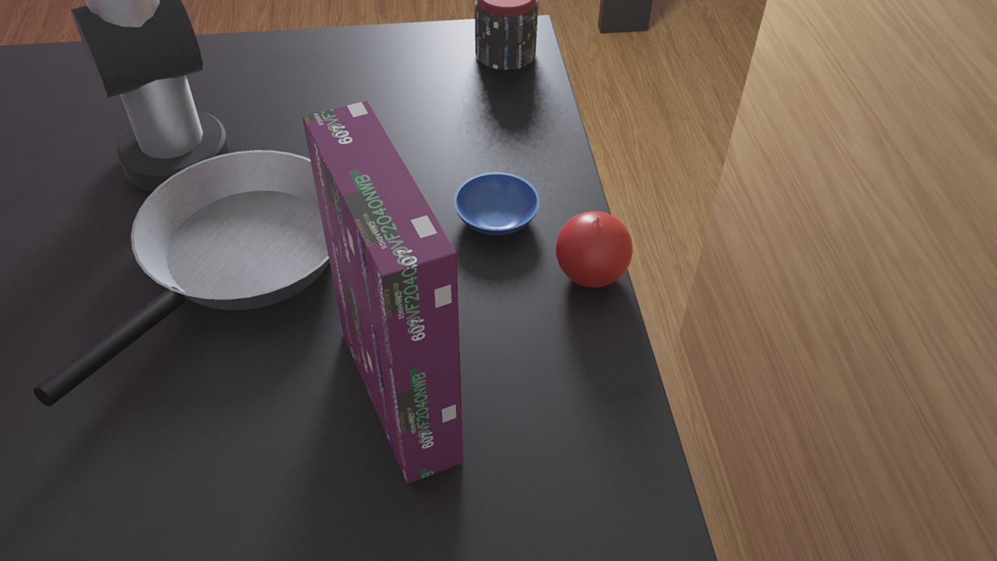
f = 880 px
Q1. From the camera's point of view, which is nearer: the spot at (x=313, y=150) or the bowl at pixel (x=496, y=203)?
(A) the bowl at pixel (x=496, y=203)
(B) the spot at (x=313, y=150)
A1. B

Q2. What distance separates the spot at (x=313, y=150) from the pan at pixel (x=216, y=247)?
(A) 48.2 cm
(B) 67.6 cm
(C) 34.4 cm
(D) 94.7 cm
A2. C

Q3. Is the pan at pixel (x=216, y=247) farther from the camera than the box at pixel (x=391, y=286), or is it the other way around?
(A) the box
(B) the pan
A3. B

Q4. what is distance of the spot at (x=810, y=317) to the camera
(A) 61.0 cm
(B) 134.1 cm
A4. B

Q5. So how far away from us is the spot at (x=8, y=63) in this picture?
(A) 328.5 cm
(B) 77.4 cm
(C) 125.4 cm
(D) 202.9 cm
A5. C

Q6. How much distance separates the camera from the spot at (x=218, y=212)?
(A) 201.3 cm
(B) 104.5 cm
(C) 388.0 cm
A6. B

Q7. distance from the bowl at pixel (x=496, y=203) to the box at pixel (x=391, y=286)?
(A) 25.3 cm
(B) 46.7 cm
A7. B

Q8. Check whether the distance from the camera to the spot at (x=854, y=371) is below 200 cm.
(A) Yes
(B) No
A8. A

